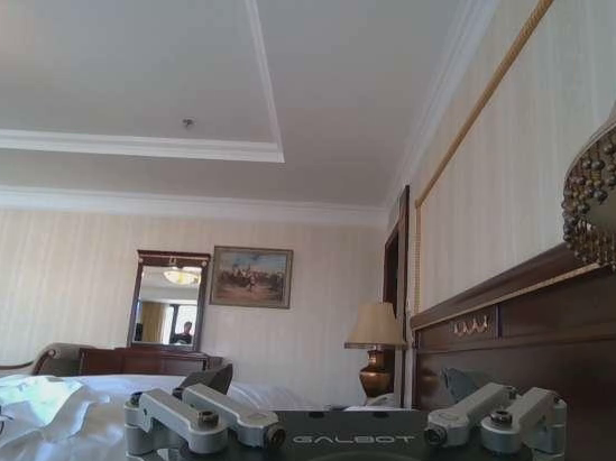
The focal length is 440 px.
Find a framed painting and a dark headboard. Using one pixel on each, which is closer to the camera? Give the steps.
Framed painting: at (250, 277), depth ≈ 439.9 cm
Dark headboard: at (554, 324), depth ≈ 103.5 cm
Comparison: 103.5 < 439.9
Closer: dark headboard
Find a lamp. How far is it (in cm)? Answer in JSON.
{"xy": [375, 333], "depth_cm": 290.4}
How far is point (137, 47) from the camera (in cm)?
252.5
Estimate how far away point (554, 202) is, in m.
1.138
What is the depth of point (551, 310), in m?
1.058
